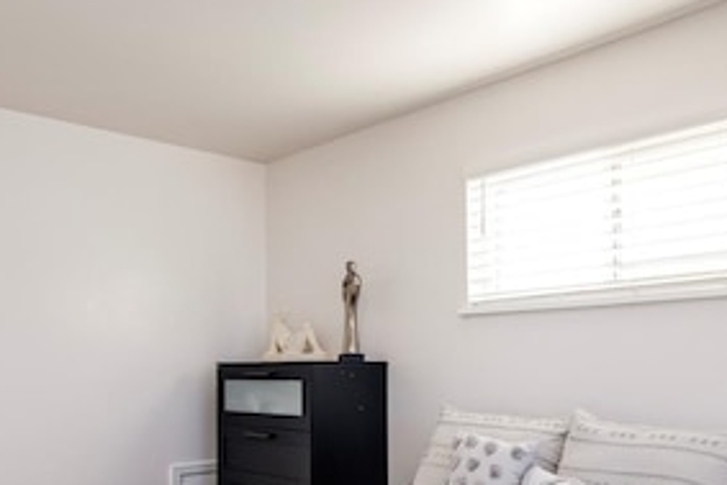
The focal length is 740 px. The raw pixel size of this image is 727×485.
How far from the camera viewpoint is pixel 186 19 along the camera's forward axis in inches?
110

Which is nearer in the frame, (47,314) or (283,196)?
(47,314)

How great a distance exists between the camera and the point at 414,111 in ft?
12.3

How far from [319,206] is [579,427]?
215 centimetres

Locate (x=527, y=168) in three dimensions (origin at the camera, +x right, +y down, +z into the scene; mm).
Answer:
(692, -293, 3197)

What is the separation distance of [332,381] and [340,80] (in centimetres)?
133

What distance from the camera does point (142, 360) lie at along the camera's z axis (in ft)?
13.1

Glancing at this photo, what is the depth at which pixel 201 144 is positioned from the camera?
4.32 meters

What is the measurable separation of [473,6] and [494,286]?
118 centimetres

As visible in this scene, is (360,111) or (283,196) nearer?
(360,111)

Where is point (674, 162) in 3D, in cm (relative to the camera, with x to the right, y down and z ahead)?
(112, -27, 274)

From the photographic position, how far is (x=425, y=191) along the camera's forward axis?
12.0 feet

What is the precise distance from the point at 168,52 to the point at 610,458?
225 centimetres

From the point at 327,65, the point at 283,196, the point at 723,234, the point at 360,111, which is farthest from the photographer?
the point at 283,196

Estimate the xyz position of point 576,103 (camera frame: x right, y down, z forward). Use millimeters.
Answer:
(847, -528, 3060)

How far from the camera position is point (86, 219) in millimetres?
3913

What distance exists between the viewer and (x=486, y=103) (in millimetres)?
3416

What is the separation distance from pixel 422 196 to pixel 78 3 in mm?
1684

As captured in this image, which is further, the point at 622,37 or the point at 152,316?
the point at 152,316

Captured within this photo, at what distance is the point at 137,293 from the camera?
13.2ft

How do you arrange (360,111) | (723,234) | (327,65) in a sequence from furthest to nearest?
(360,111) → (327,65) → (723,234)

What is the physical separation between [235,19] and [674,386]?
6.65ft

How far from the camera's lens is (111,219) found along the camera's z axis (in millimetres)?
4002
